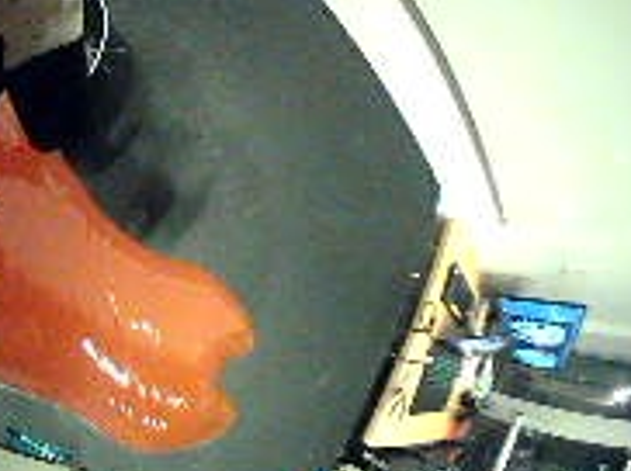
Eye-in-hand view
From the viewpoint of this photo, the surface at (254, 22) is 360 mm away.
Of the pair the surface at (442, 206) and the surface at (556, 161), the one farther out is the surface at (442, 206).
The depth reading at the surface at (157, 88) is 280 mm.
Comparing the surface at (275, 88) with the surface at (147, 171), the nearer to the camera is the surface at (147, 171).
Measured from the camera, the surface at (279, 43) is 389 mm away.
